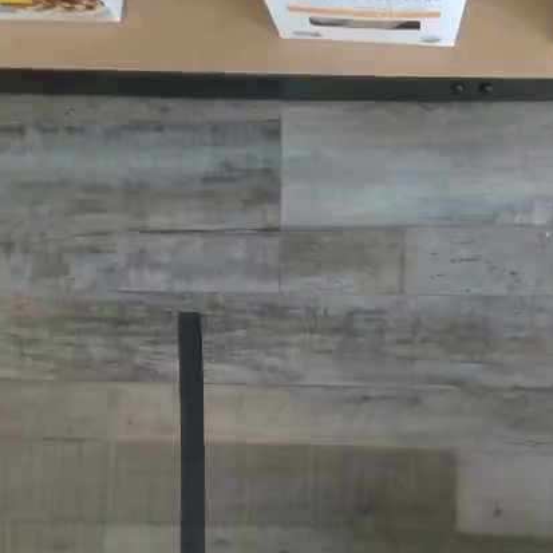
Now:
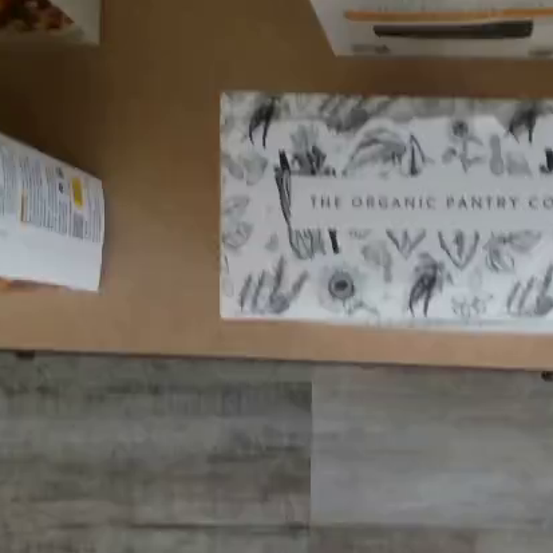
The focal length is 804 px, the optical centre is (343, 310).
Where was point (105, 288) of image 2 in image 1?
[126, 20]
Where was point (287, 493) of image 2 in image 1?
[263, 204]
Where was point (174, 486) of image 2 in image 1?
[176, 201]
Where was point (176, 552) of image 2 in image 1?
[178, 251]
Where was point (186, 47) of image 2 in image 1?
out of view
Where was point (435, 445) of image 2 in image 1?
[375, 164]
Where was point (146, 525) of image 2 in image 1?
[154, 231]
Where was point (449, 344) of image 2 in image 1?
[382, 57]
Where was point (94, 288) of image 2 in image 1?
[118, 19]
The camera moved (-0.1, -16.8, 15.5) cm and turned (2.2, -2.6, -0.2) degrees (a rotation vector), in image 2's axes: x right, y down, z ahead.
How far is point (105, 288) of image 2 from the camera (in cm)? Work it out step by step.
Same point in image 1: (126, 20)
Lens distortion: small
With the camera's turn undone = (126, 20) rotated by (-2.2, 2.6, 0.2) degrees = (168, 57)
Parallax in y = 57 - 288 = -231 px
Pixels from centre = 57 - 310 = -253 px
Depth = (focal length × move down - pixels from centre × move ahead) / parallax = (804 × (-16.8) - (-253) × 15.5) / (-231) = (-13507.2 - (-3921.5)) / (-231) = -9585.7 / (-231) = 41.5 cm
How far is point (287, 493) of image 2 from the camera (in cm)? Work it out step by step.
Same point in image 1: (263, 204)
Lens distortion: small
With the camera's turn undone = (263, 204) rotated by (-2.2, 2.6, 0.2) degrees = (300, 235)
Parallax in y = 235 - 493 = -258 px
Pixels from centre = 235 - 310 = -75 px
Depth = (focal length × move down - pixels from centre × move ahead) / parallax = (804 × (-16.8) - (-75) × 15.5) / (-258) = (-13507.2 - (-1162.5)) / (-258) = -12344.7 / (-258) = 47.8 cm
